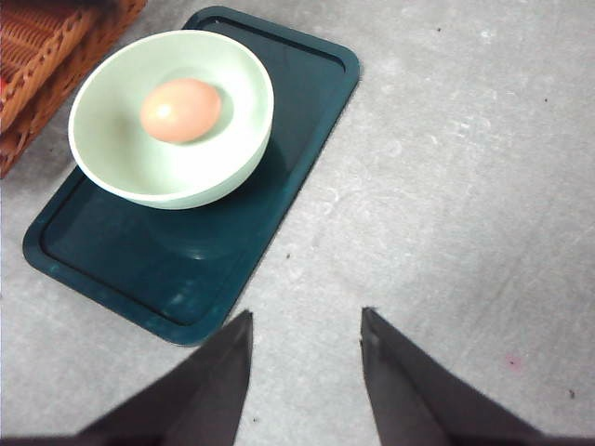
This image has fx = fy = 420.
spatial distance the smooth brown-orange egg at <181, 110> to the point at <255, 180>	7.2 centimetres
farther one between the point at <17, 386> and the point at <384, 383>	the point at <17, 386>
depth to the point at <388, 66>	35.5 centimetres
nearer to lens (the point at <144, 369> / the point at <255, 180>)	the point at <144, 369>
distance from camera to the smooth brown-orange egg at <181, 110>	29.9 centimetres
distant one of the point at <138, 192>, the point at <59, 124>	the point at <59, 124>
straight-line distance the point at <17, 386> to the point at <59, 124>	20.3 centimetres
